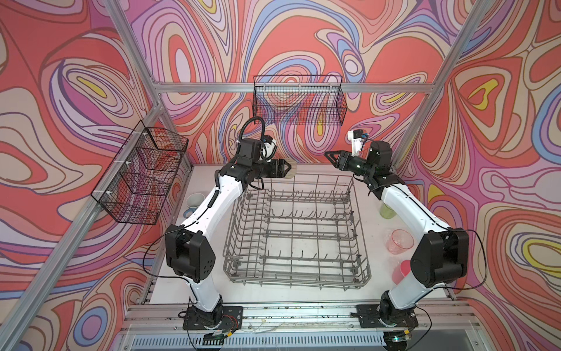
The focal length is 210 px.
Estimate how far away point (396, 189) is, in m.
0.59
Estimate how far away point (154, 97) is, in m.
0.93
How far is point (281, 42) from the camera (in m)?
0.83
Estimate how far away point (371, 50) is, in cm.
84.9
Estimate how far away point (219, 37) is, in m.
0.81
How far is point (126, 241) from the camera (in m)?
0.78
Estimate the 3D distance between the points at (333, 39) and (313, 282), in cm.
89.0
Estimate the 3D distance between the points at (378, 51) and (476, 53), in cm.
32.6
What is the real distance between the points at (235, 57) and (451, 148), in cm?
93.5
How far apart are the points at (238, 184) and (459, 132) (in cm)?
85.0
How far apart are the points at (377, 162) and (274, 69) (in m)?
0.58
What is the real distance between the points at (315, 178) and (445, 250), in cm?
56.2
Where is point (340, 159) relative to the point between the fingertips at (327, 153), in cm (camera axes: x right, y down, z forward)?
2.5, 3.3, -8.1
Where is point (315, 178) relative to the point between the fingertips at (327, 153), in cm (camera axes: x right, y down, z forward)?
-2.1, 8.9, 16.8
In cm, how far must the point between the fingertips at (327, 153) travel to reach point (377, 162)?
21.1
